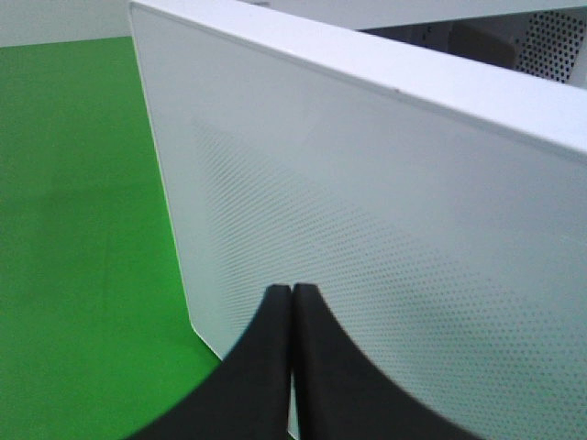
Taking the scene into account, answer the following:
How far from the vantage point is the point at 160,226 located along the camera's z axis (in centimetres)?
47.9

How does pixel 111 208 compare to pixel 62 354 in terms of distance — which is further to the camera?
pixel 111 208

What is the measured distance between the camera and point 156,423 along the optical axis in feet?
0.204

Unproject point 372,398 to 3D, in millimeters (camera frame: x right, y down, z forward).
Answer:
(12, 30, 69)

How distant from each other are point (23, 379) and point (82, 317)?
6.2 centimetres

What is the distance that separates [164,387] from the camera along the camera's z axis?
13.09 inches

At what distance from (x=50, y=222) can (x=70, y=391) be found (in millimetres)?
221

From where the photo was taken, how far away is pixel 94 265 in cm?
43.7

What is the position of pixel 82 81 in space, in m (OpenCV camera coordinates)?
(-0.363, -0.206, 0.790)

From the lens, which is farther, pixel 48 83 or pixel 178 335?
pixel 48 83

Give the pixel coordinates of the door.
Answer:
[385,230]

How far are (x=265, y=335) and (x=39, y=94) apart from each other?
31.40 inches

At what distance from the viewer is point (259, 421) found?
0.062m

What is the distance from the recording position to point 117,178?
554 mm

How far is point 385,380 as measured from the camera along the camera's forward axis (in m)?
0.075

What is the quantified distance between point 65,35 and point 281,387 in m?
0.909

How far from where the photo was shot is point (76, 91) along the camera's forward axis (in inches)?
29.77

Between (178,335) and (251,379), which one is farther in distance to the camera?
(178,335)
